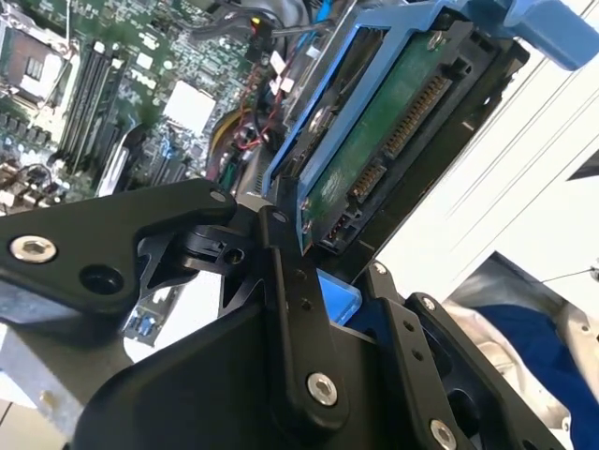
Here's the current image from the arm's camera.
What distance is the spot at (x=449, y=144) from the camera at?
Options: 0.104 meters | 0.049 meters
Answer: 0.104 meters
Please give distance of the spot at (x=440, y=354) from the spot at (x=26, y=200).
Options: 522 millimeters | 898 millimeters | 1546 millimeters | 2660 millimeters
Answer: 522 millimeters
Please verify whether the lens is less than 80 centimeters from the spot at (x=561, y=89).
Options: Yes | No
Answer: Yes
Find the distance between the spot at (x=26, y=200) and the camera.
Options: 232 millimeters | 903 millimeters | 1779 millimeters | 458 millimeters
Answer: 458 millimeters
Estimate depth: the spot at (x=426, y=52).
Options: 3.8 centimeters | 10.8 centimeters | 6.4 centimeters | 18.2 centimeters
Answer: 10.8 centimeters
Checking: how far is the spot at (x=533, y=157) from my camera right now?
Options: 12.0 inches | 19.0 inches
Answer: 19.0 inches
